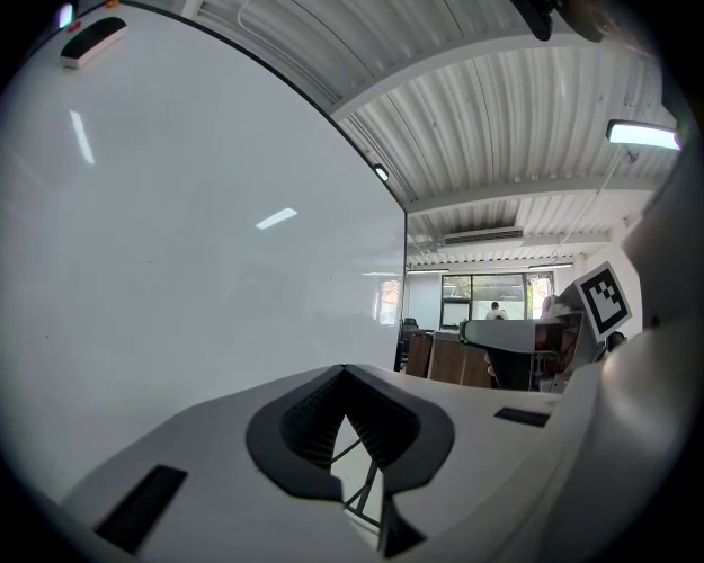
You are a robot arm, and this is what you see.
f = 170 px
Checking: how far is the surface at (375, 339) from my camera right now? 50.4 cm
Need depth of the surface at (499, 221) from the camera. 235.1 cm
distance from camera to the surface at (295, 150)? 27.1 cm
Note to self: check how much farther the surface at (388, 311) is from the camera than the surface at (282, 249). 31.1 cm
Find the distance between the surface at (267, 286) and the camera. 24.0 cm
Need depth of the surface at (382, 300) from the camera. 53.9 cm
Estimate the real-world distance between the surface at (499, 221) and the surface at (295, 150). 349.6 cm
